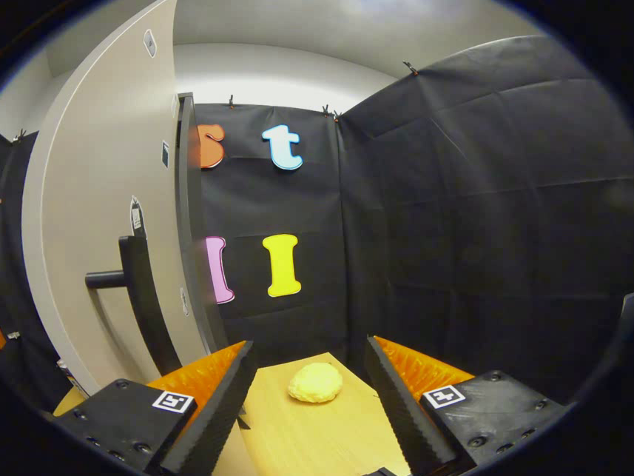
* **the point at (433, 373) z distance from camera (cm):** 8.0
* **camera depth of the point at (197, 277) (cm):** 32.7
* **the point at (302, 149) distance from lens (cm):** 83.9
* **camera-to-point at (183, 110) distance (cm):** 27.6
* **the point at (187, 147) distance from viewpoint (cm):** 30.4
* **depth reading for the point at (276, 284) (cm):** 84.2
